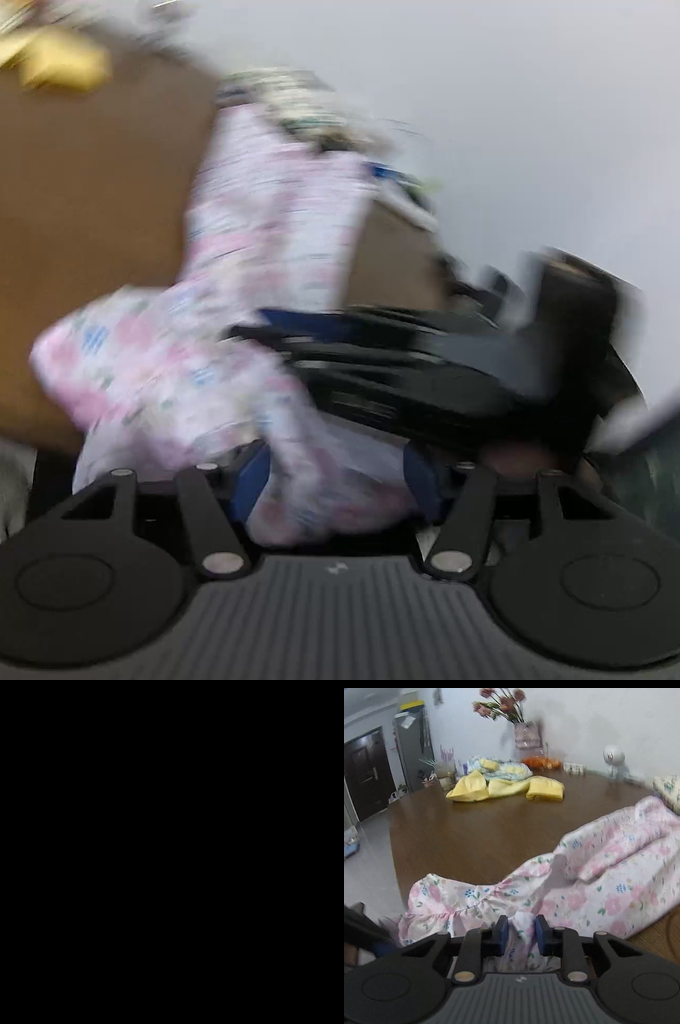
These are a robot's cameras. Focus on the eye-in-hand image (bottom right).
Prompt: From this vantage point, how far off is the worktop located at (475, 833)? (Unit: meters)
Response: The worktop located at (475, 833) sits about 0.334 m away.

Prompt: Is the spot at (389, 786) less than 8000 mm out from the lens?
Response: Yes.

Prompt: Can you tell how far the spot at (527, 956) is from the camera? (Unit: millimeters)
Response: 113 mm, roughly.

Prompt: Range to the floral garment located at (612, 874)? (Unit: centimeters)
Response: Depth: 16.6 cm.

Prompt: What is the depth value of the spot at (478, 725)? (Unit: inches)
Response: Roughly 50.8 in.

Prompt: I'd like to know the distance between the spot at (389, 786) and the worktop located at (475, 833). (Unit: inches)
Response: Roughly 166.6 in.

